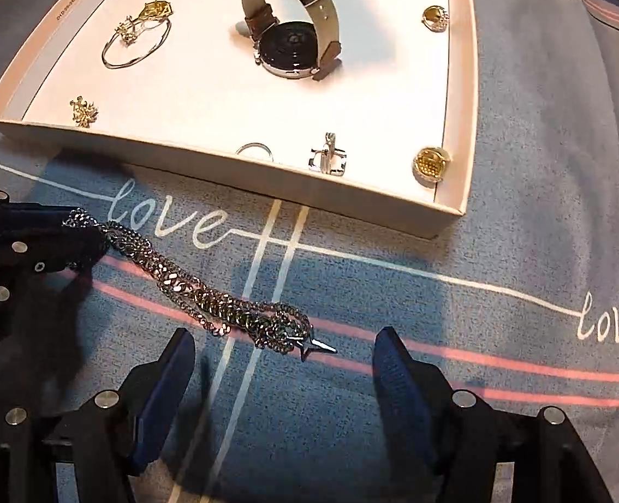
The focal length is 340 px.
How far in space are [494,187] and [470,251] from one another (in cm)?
3.6

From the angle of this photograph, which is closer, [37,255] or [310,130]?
[37,255]

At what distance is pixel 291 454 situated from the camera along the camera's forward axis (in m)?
0.122

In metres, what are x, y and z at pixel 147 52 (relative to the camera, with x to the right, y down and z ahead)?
(-0.101, -0.128, 0.168)

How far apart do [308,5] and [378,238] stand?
0.107 meters

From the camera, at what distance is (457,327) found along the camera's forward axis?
0.431ft

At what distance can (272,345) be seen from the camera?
0.137 m

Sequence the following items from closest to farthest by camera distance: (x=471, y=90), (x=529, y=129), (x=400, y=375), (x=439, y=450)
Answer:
(x=439, y=450) → (x=400, y=375) → (x=471, y=90) → (x=529, y=129)

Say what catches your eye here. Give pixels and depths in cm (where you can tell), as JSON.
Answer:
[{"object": "tray", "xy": [452, 198], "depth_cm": 11.9}, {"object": "watch", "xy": [291, 51], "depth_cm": 15.2}, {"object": "chain", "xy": [201, 295]}, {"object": "blue cloth", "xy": [529, 241], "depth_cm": 13.7}]

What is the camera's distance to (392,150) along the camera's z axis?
0.150 m

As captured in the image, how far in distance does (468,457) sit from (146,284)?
143 millimetres

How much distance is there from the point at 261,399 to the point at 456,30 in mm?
219

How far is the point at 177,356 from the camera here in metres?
0.097

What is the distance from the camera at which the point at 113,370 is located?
0.131 meters

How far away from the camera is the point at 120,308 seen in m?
0.139

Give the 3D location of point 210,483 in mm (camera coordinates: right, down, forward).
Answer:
(-41, 102, 116)

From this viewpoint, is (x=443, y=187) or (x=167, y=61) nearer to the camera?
(x=443, y=187)

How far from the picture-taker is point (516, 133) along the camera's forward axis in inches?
5.83
